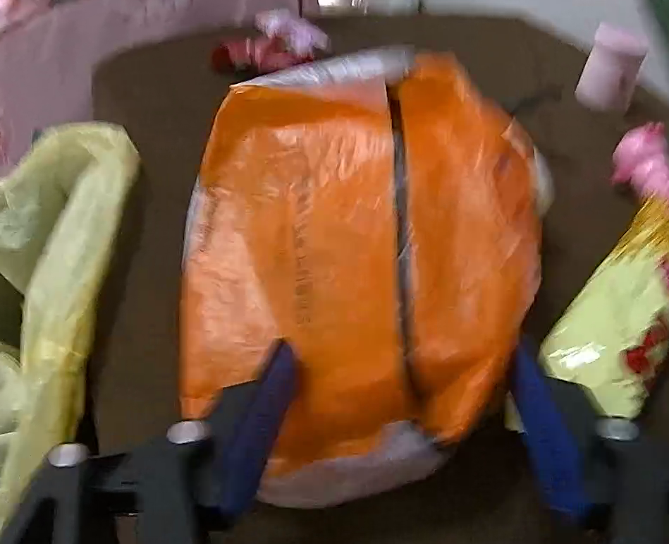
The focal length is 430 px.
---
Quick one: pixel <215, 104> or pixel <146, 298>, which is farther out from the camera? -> Pixel <215, 104>
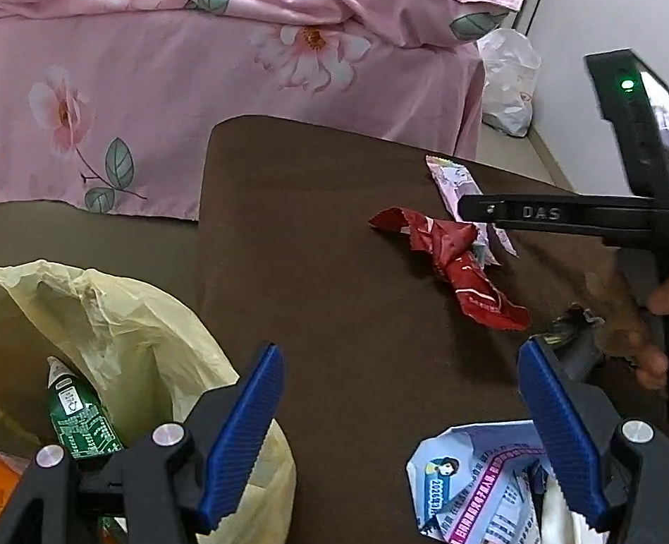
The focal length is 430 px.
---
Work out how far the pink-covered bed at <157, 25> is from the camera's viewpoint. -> 14.2 in
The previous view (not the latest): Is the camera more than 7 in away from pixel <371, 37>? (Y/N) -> Y
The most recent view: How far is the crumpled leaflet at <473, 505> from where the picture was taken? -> 5.8 in
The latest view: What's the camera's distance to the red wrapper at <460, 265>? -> 9.3 in
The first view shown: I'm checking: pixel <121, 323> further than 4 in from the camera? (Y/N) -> Y
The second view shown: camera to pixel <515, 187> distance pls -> 15.0 in
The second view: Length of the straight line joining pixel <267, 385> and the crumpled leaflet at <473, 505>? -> 4.0 in
